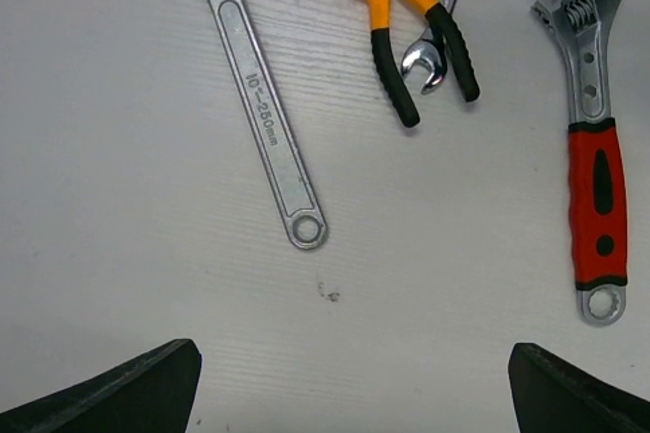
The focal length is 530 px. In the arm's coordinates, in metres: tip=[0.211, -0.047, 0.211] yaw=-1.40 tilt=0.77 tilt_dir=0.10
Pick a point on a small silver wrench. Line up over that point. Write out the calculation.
Small silver wrench: pixel (426, 51)
Where the gripper would land: (346, 283)
Error right in the picture ≈ 0.050 m
Error up in the picture ≈ 0.146 m
Picture right, in the arm's axes = (cos(yaw), sin(yaw)) = (cos(-1.40), sin(-1.40)) = (0.170, -0.985)
Picture up, in the arm's axes = (-sin(yaw), cos(yaw)) = (0.985, 0.170)
Move = error right × picture right + error up × picture up = 0.050 × (0.170, -0.985) + 0.146 × (0.985, 0.170) = (0.152, -0.024) m
Target = tip + move = (0.211, -0.047) + (0.152, -0.024) = (0.363, -0.071) m
Distance to move = √(0.152² + (-0.024)²) = 0.154 m
Lined up before moving (within 0.02 m)? 0.154 ≥ 0.02, so no
